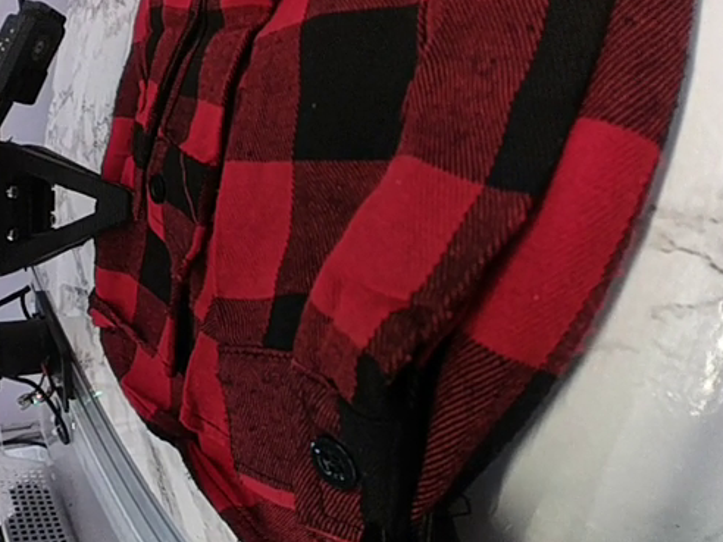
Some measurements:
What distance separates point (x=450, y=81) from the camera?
Close to 9 cm.

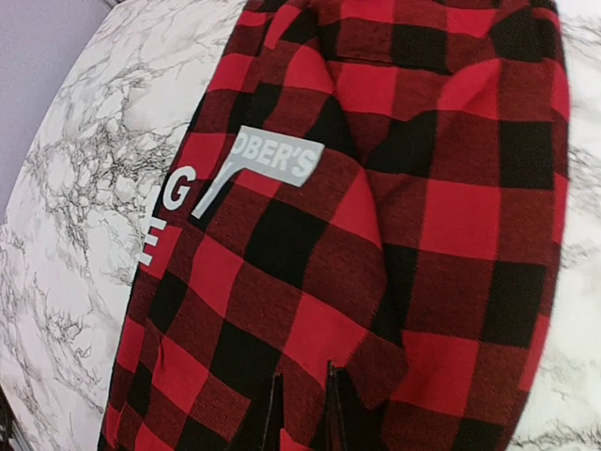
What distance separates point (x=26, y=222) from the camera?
Close to 37 cm.

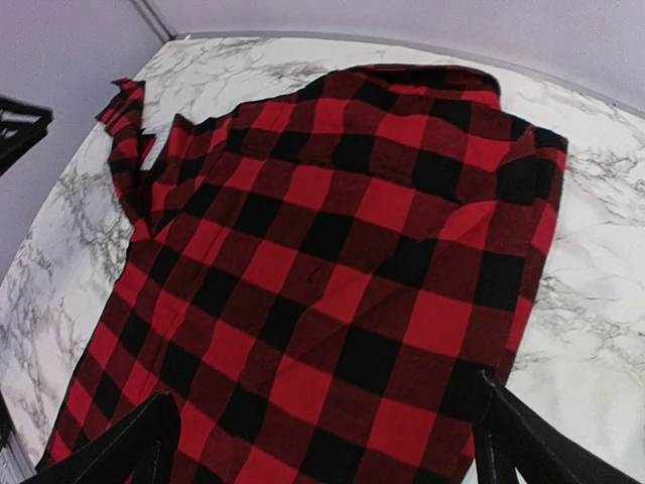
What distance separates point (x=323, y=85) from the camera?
Close to 33 cm.

